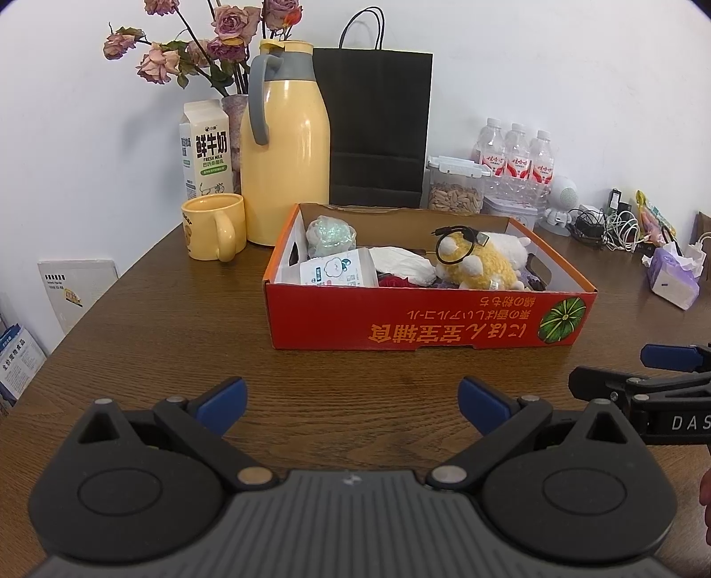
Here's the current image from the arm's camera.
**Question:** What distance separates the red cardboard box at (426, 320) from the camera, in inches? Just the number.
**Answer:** 11.0

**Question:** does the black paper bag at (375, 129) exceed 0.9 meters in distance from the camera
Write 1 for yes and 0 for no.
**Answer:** 0

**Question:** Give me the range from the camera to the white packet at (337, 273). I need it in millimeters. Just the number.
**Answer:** 285

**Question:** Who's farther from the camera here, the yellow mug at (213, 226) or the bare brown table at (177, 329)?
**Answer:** yellow mug

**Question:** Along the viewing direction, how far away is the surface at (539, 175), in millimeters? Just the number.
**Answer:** 608

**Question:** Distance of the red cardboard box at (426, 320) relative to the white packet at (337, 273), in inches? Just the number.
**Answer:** 3.4

